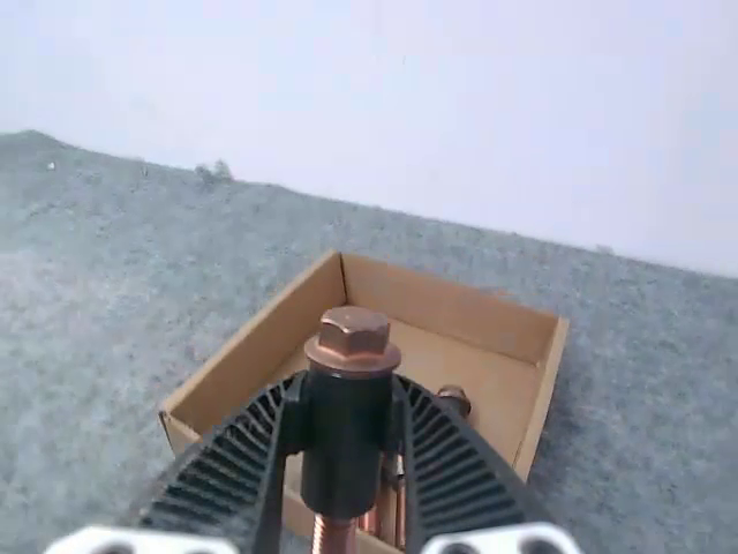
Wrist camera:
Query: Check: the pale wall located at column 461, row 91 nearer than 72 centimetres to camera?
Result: Yes.
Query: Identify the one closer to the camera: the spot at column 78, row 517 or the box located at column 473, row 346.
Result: spot at column 78, row 517
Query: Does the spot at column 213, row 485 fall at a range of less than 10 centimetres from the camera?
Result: Yes.
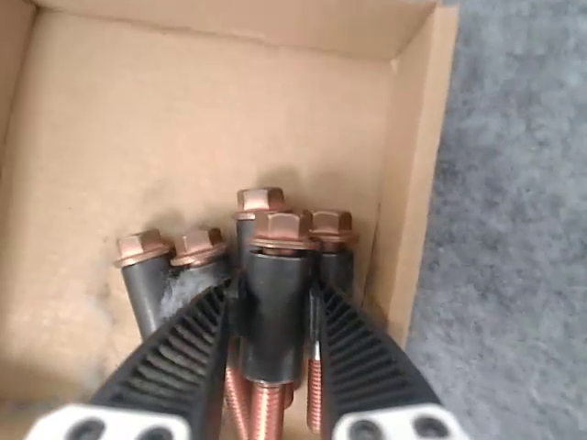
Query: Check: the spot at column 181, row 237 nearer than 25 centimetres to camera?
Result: Yes.
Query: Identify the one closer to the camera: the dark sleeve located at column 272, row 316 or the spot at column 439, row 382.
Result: dark sleeve located at column 272, row 316
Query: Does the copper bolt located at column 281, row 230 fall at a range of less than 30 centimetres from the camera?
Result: Yes.
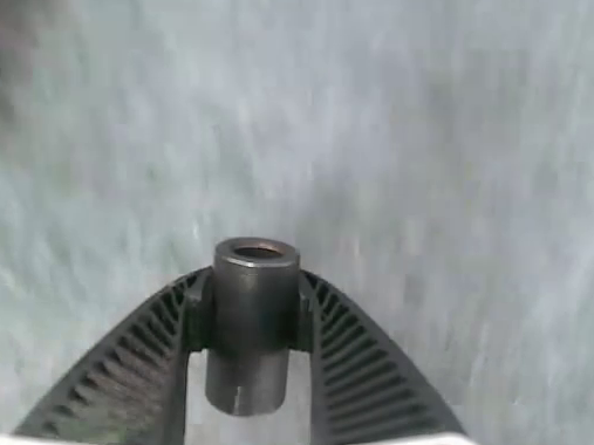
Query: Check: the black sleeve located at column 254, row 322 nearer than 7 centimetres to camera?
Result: No.
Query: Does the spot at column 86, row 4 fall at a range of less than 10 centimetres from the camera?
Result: No.
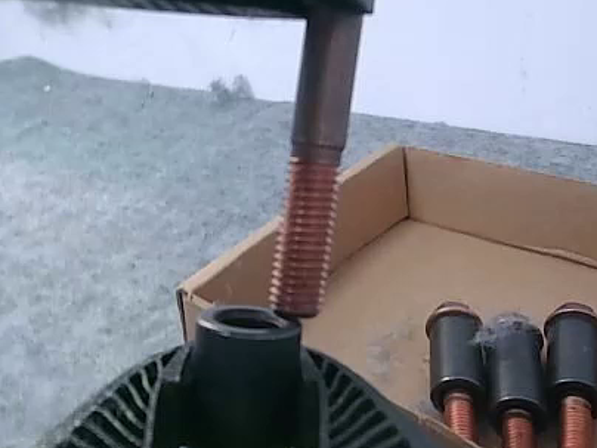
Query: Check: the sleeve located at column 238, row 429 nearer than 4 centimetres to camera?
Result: No.
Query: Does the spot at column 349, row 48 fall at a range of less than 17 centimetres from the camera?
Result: Yes.
